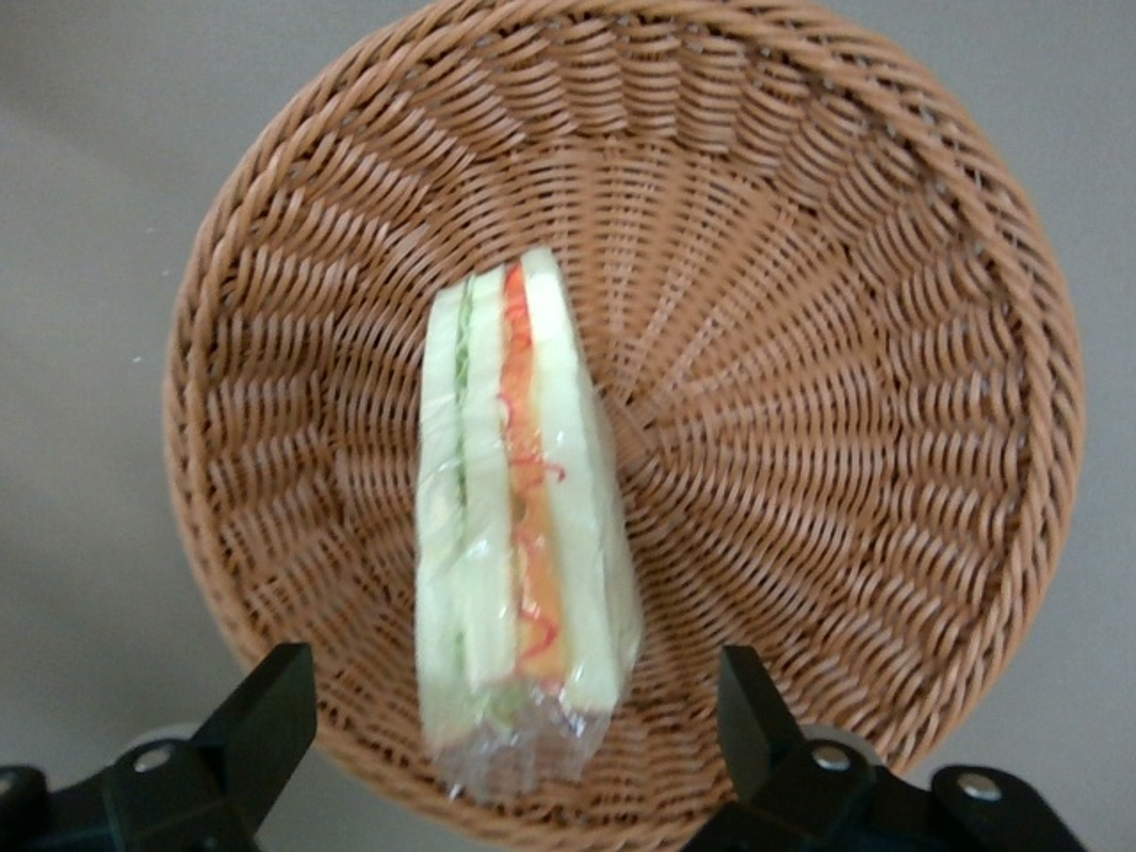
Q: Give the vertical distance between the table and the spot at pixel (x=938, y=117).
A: 57 mm
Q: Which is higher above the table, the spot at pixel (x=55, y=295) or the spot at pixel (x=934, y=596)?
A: The spot at pixel (x=934, y=596)
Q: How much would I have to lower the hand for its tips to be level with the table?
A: 120 mm
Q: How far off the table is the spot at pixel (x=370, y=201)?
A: 27 mm
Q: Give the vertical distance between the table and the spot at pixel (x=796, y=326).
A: 19 mm
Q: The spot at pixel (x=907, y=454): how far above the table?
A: 17 mm
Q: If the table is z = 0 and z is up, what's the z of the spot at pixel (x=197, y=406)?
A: 54 mm
